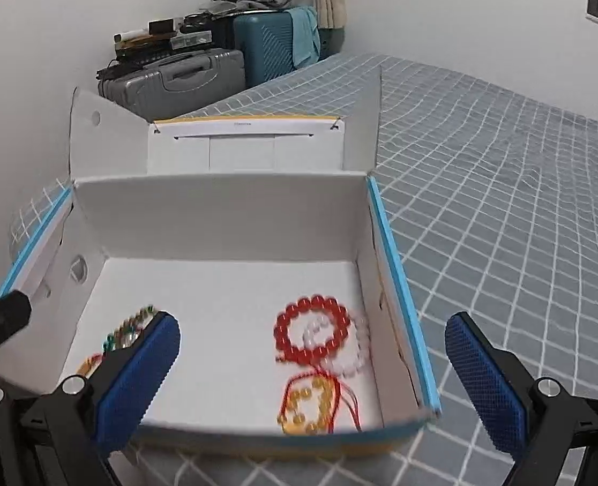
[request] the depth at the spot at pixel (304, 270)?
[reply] about 38.2 cm
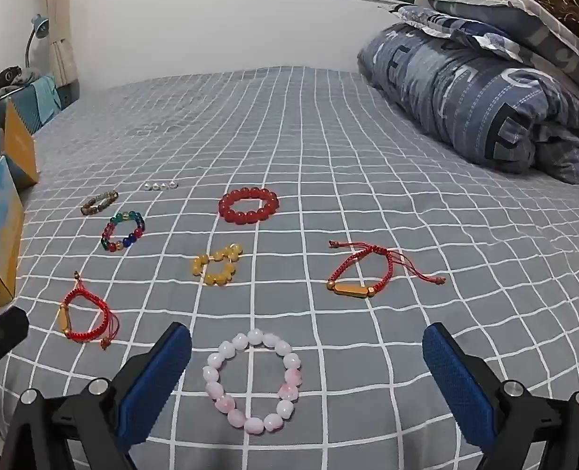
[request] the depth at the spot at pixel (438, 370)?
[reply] about 8.9 cm
